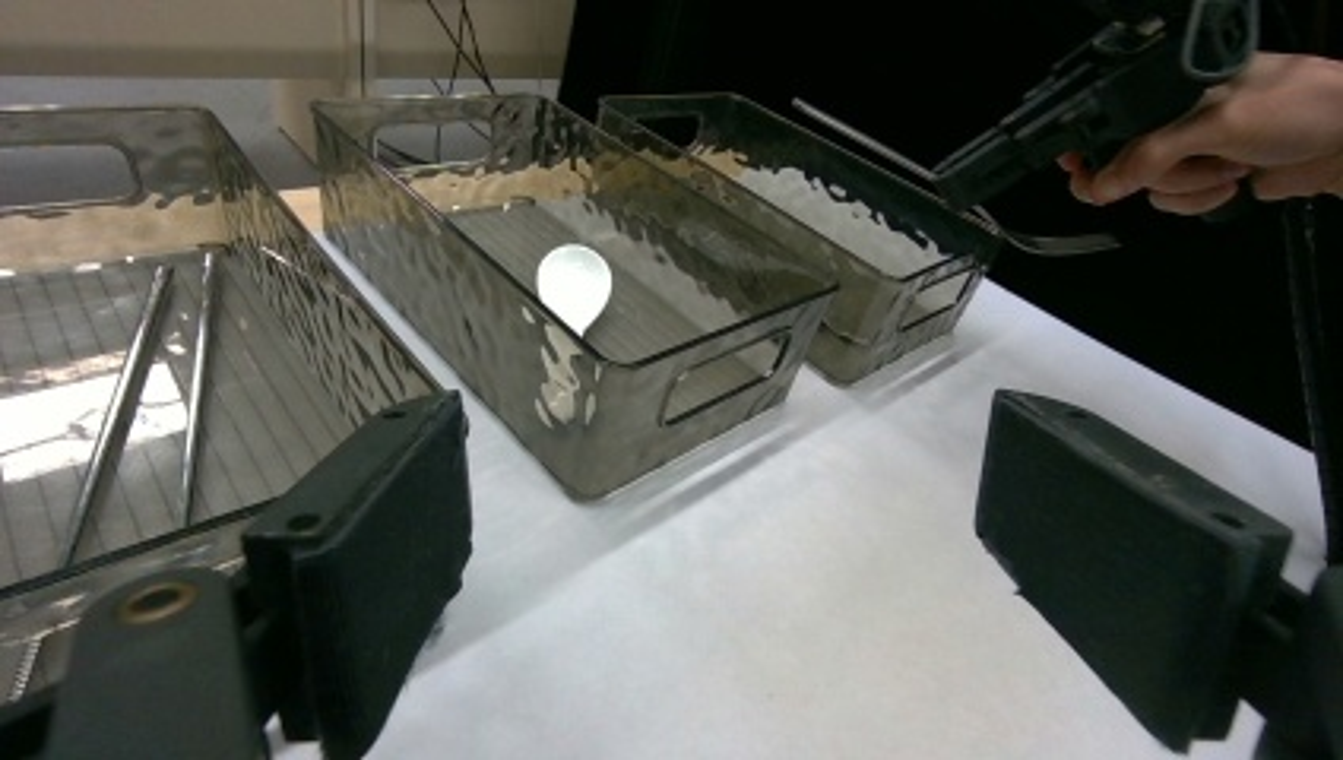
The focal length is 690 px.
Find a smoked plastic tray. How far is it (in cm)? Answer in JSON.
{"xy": [473, 182], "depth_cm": 46.2}
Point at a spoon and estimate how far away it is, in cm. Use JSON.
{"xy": [571, 273], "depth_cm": 39.5}
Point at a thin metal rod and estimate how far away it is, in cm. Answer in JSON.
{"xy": [115, 429], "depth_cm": 26.1}
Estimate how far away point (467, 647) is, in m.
0.231
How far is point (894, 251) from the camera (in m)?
0.516
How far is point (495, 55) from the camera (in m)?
1.559
